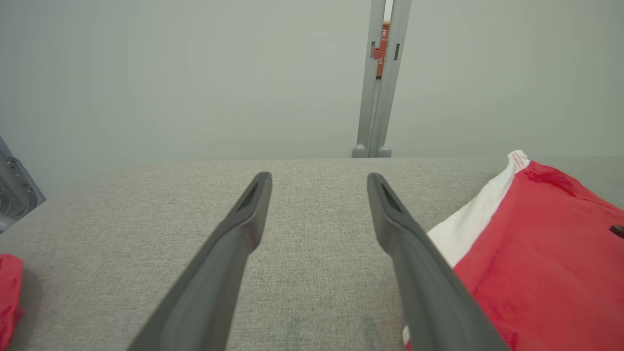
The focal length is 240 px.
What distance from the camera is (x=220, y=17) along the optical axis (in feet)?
1.627

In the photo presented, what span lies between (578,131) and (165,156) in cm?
118.6

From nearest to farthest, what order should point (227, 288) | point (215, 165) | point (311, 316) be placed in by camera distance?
point (227, 288), point (311, 316), point (215, 165)

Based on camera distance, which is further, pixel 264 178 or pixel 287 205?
pixel 287 205

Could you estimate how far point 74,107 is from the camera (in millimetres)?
569

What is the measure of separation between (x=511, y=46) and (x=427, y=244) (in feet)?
2.291

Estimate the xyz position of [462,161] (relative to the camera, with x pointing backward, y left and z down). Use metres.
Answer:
(-0.354, -0.227, -0.009)

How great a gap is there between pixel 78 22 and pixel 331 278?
712mm

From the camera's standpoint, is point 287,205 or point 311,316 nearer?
point 311,316

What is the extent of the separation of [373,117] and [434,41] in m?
0.213

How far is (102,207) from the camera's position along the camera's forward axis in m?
0.259

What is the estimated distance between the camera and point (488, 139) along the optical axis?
657mm

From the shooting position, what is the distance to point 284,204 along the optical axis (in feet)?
0.840

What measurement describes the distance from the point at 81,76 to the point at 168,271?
624mm

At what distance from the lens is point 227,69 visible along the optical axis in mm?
549

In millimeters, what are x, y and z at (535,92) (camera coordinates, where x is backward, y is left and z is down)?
(-589, -572, -191)

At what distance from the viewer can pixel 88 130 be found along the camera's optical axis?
60.3 centimetres

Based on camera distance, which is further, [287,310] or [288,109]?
[288,109]

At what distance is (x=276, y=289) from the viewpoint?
175mm

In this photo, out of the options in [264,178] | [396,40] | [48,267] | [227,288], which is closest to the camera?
[227,288]

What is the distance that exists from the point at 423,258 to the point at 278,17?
56.6 cm

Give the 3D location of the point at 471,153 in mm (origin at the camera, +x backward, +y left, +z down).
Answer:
(-679, -461, -39)

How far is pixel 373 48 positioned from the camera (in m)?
0.541
